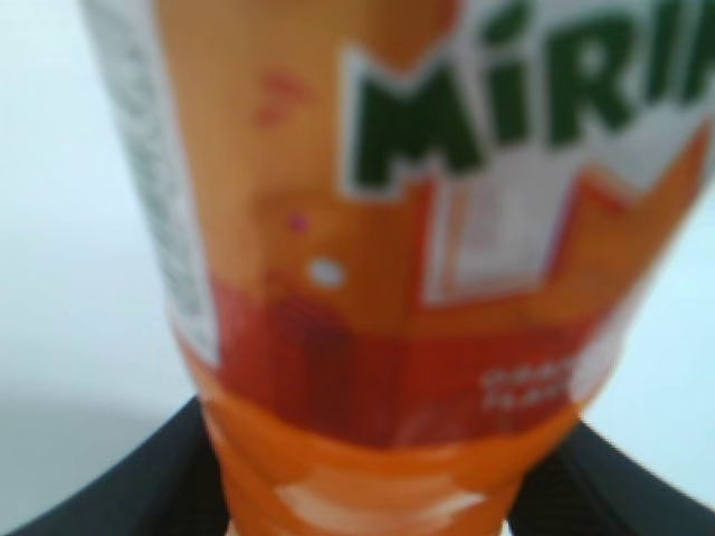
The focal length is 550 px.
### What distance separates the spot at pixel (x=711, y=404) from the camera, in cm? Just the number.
17.2

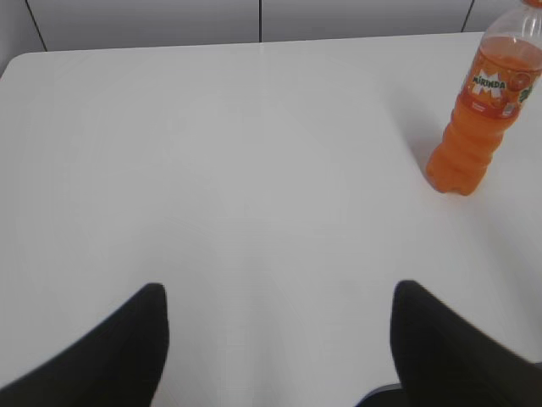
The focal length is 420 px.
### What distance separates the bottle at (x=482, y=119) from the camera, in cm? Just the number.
41.2

